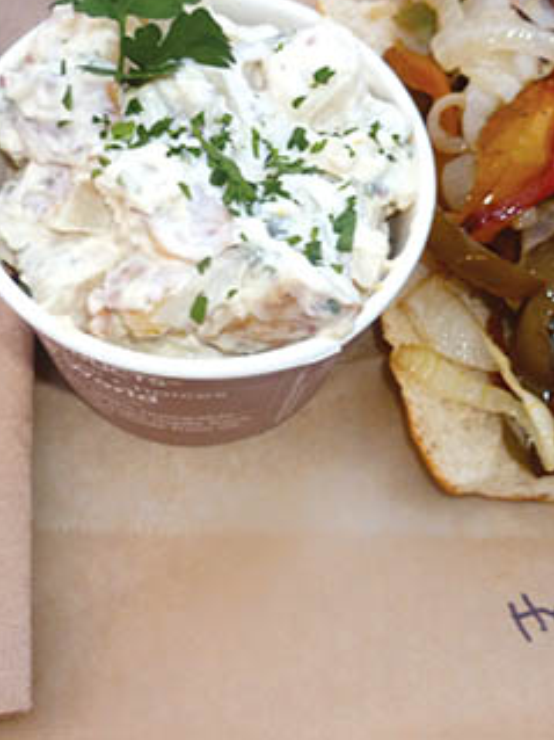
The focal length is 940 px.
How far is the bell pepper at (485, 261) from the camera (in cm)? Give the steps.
Edges: (435, 214), (543, 289)
Physical size ~ 3.0 cm
Apparent size = sqrt((543 - 435)**2 + (289 - 214)**2) = 131 px
Depth = focal length * physical size / apparent size = 940 * 3.0 / 131 = 21.5 cm
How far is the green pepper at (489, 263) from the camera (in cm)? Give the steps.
Edges: (435, 214), (541, 289)
Physical size ~ 3.0 cm
Apparent size = sqrt((541 - 435)**2 + (289 - 214)**2) = 130 px
Depth = focal length * physical size / apparent size = 940 * 3.0 / 130 = 21.7 cm
